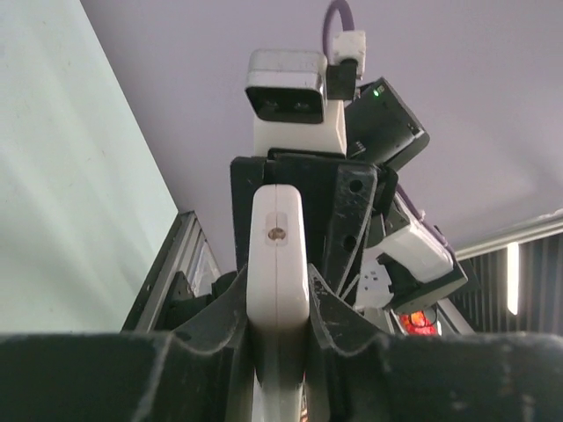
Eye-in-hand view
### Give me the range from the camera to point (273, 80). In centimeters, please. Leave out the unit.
17.8

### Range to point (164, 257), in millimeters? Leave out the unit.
582

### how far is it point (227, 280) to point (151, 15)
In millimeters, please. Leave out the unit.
480

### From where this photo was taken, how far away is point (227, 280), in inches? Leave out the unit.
19.2

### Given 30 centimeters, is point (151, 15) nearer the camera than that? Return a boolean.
false

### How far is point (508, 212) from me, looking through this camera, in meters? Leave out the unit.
0.809

